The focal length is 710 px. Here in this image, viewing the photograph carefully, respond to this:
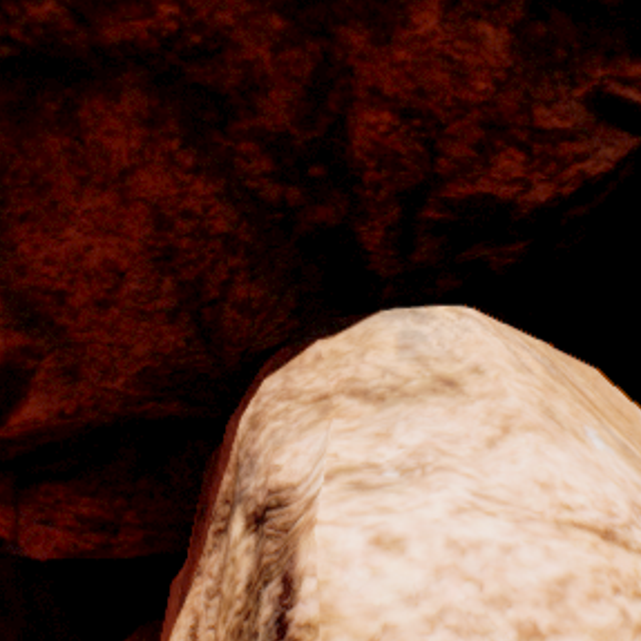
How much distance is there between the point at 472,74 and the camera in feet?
13.8

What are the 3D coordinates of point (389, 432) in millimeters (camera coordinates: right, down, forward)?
(241, 383, 2623)

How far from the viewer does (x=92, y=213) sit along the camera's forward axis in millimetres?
4315

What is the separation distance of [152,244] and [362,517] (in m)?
2.79

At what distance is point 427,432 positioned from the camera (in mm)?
2608

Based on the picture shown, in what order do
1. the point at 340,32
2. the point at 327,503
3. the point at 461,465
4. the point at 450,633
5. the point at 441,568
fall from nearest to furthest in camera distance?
the point at 450,633 < the point at 441,568 < the point at 327,503 < the point at 461,465 < the point at 340,32

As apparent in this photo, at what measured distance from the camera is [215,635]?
2827 millimetres

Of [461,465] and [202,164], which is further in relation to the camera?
[202,164]

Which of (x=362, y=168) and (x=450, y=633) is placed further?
(x=362, y=168)

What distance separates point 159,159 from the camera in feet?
14.1

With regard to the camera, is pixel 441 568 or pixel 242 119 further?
pixel 242 119

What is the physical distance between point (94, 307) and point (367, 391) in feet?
7.53

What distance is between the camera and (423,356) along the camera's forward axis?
3.06 meters

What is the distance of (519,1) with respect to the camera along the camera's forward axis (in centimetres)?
415

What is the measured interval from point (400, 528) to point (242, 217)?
2.84 m

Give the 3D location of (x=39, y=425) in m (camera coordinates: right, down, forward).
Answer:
(-1.91, 0.69, 4.87)

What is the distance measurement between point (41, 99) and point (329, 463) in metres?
2.95

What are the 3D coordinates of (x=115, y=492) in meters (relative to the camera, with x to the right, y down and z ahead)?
(-1.59, 1.29, 5.63)

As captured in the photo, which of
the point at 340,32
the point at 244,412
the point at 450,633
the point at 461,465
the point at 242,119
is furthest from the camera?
the point at 242,119

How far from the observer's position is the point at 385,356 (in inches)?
121

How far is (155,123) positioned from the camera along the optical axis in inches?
167

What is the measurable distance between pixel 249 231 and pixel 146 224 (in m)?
0.65

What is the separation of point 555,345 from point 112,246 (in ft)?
12.4
